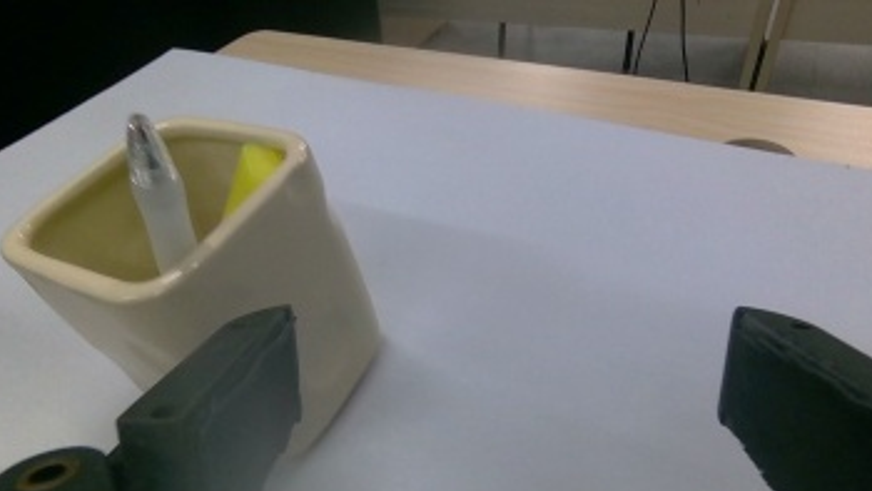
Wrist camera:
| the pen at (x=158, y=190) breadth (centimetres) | 1 |
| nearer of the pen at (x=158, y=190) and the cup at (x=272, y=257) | pen |
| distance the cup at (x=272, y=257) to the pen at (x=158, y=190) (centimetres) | 4 |
